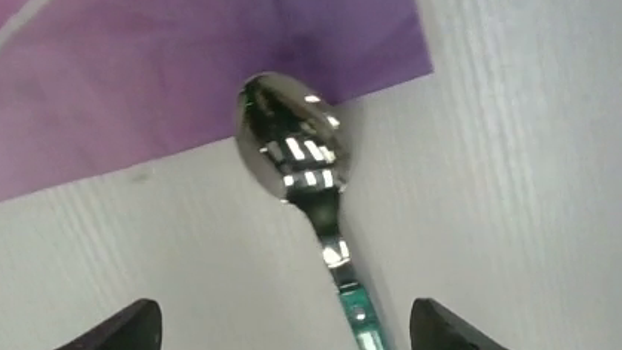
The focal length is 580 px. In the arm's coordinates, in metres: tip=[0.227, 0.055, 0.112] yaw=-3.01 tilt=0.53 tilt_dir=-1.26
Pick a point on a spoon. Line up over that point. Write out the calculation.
Spoon: pixel (293, 149)
Going straight down, the gripper lands at: (308, 206)
Offset right in the picture ≈ -0.006 m
Offset up in the picture ≈ 0.024 m
Picture right, in the arm's axes = (cos(yaw), sin(yaw)) = (cos(-3.01), sin(-3.01)) = (-0.991, -0.131)
Picture up, in the arm's axes = (-sin(yaw), cos(yaw)) = (0.131, -0.991)
Move = offset right · picture right + offset up · picture up = -0.006 · (-0.991, -0.131) + 0.024 · (0.131, -0.991) = (0.009, -0.023) m
New position = tip + move = (0.227, 0.055) + (0.009, -0.023) = (0.236, 0.032) m
Length of the move = √(0.009² + (-0.023)²) = 0.025 m
Lined up before the move (within 0.02 m)? 0.025 ≥ 0.02, so no
